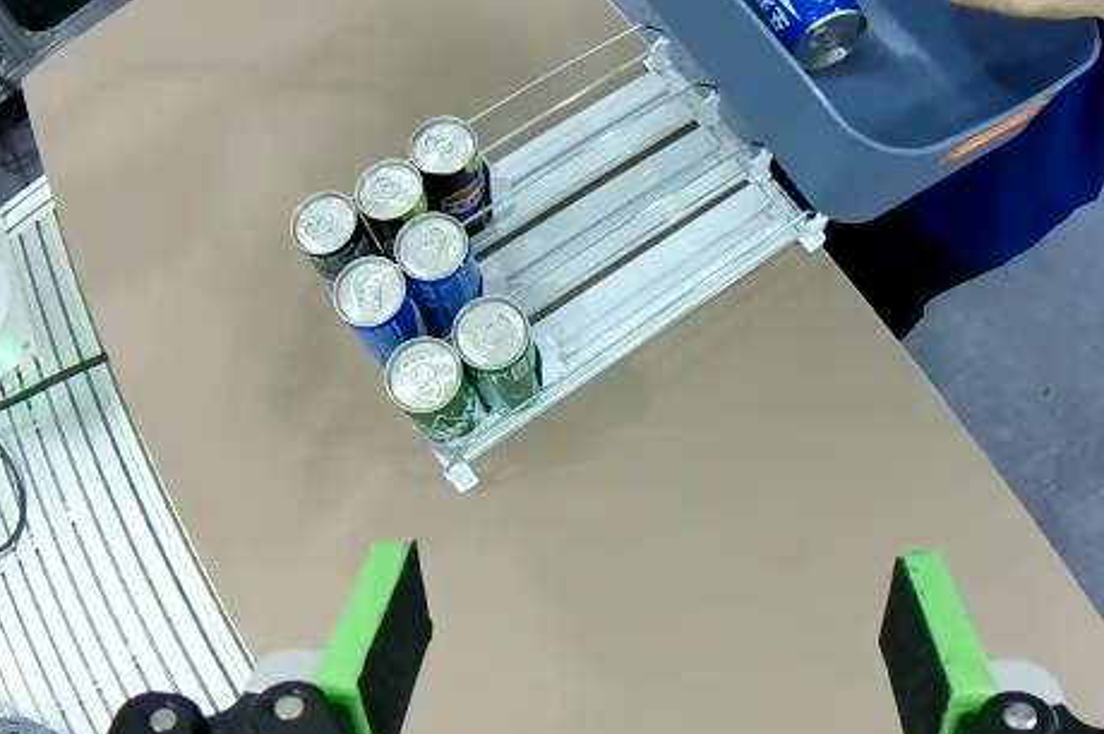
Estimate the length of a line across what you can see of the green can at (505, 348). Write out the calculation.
Physical span ≈ 4.6 cm
Endpoints: (469, 367), (531, 336)
Span in the image = sqrt((531 - 469)^2 + (367 - 336)^2) = 69 px
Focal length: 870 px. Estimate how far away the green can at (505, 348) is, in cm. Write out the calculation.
Distance = focal length * physical span / span in the image = 870 * 4.6 / 69 = 58.0 cm
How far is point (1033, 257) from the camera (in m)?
1.76
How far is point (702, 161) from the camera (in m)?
0.77
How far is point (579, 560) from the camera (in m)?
0.66
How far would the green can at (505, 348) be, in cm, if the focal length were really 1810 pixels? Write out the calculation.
Distance = focal length * physical span / span in the image = 1810 * 4.6 / 69 = 120.7 cm
